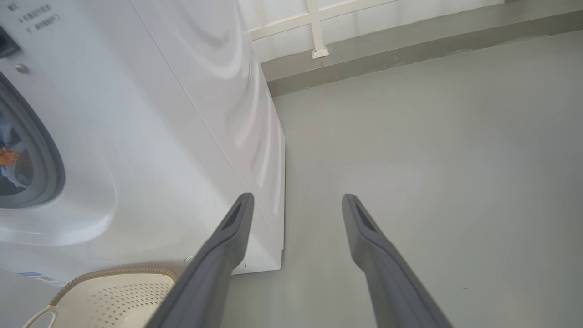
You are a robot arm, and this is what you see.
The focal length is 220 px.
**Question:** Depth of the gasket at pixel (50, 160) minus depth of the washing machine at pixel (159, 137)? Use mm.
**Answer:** 45 millimeters

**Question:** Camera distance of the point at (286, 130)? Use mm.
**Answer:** 810 millimeters

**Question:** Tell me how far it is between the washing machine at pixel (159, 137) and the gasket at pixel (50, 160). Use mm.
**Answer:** 168 millimeters

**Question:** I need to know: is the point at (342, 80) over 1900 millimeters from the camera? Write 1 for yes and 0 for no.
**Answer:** 0

